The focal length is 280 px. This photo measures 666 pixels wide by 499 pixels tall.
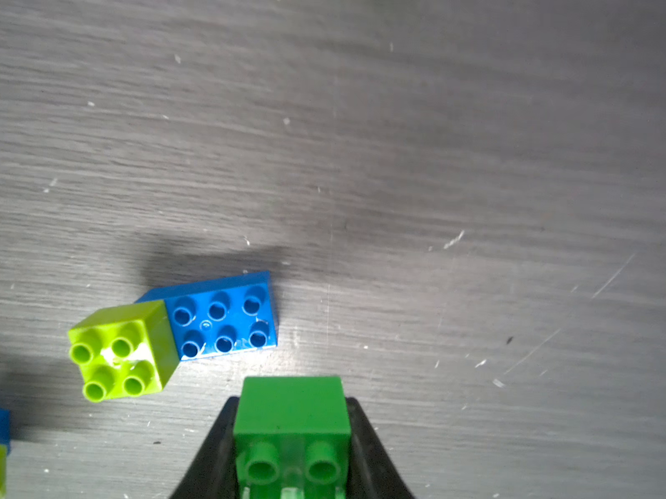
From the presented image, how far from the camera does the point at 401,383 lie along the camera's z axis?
167mm

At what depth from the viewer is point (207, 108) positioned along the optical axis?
0.12 m

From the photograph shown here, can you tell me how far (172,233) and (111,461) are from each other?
142 millimetres

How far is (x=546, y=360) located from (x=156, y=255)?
22.2 cm

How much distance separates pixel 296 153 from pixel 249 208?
1.32 inches

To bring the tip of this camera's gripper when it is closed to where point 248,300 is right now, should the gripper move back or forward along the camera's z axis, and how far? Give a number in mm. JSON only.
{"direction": "forward", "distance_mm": 30}

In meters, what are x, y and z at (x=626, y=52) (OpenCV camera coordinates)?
(0.130, -0.082, 0.143)

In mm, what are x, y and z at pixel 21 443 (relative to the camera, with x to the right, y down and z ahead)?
(-187, 108, 145)

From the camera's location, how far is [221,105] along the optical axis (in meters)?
0.12

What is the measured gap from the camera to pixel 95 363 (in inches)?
4.02

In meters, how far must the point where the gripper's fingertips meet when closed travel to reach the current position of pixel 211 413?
0.10

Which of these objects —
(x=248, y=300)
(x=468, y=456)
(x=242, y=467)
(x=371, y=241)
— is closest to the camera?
(x=242, y=467)

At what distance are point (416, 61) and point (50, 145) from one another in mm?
172

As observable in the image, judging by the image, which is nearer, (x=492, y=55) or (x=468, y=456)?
(x=492, y=55)

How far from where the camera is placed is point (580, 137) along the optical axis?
0.15 meters

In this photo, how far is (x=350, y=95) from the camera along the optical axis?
13.0cm

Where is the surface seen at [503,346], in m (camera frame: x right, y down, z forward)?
(0.094, 0.051, 0.169)

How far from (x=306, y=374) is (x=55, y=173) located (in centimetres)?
15.9

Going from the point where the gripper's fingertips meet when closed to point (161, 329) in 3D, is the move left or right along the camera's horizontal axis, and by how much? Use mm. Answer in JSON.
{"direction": "left", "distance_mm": 63}

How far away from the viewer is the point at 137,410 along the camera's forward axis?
0.493 feet

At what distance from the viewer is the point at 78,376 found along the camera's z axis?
0.463 feet

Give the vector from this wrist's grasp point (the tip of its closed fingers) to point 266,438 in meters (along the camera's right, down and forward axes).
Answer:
(-0.007, -0.005, -0.023)

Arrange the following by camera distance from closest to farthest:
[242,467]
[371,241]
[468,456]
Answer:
[242,467]
[371,241]
[468,456]

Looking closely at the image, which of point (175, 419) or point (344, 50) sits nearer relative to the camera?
point (344, 50)

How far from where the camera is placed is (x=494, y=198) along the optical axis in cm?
15.0

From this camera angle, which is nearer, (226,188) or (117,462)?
(226,188)

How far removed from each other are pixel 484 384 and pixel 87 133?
242mm
